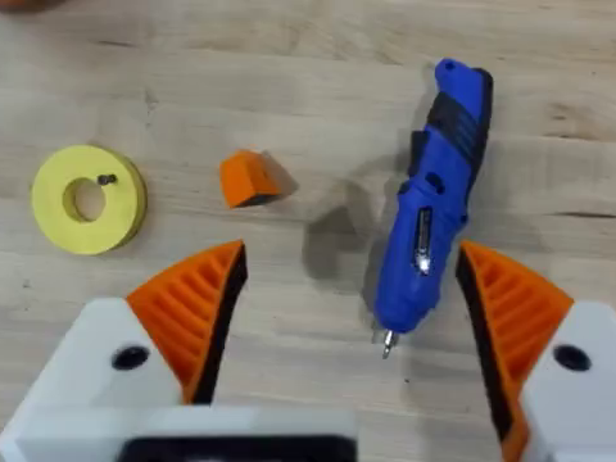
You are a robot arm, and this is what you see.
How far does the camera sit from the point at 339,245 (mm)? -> 389 mm
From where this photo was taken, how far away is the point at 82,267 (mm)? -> 419 mm
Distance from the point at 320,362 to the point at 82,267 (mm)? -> 221 mm
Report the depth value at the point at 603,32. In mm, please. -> 348 mm
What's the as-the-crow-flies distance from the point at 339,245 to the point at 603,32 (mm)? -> 266 mm
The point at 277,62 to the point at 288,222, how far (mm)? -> 131 mm
